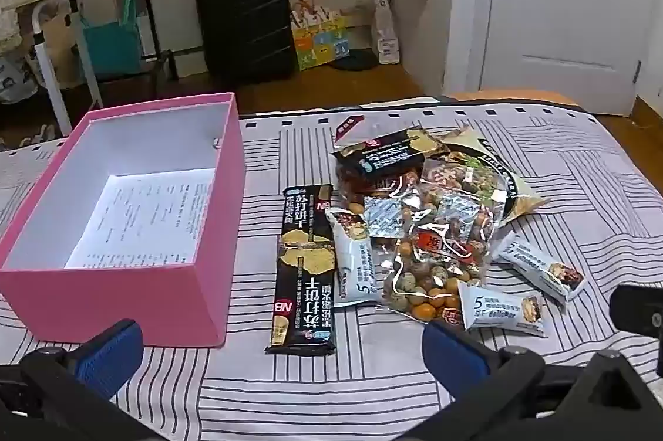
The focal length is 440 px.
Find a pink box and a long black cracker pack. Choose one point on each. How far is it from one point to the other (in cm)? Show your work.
Pink box: pixel (91, 209), depth ~ 52.5 cm
Long black cracker pack: pixel (303, 323), depth ~ 36.0 cm
Gap in the image plane ~ 27.8 cm
Depth gap = 52.5 - 36.0 = 16.5 cm
Distance = sqrt(gap in the image plane**2 + depth gap**2) = sqrt(27.8**2 + 16.5**2) = 32.3 cm
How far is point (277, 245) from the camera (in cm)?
46.0
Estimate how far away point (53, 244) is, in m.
0.43
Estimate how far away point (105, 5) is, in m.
1.63
